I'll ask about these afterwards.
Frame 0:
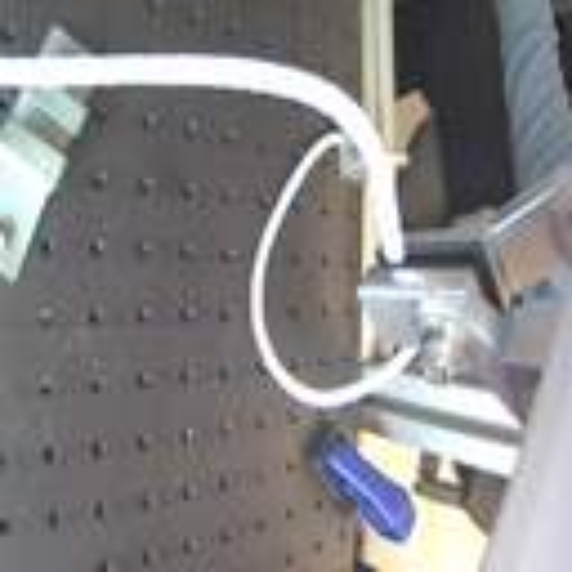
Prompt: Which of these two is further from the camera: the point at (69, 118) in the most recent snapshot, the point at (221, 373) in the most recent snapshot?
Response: the point at (221, 373) in the most recent snapshot

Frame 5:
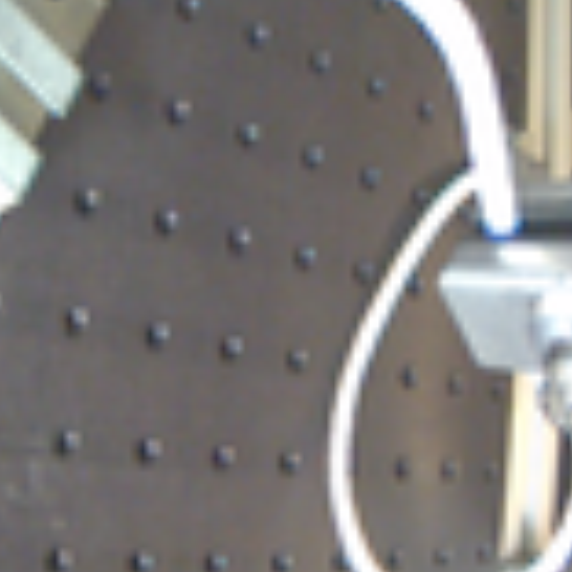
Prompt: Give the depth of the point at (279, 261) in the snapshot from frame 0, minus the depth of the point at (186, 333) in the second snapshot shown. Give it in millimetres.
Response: 53 millimetres

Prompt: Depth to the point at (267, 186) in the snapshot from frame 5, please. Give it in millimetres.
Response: 255 millimetres

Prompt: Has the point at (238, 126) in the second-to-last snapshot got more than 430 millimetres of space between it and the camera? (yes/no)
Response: no

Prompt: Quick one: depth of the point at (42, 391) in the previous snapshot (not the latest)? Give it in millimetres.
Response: 205 millimetres

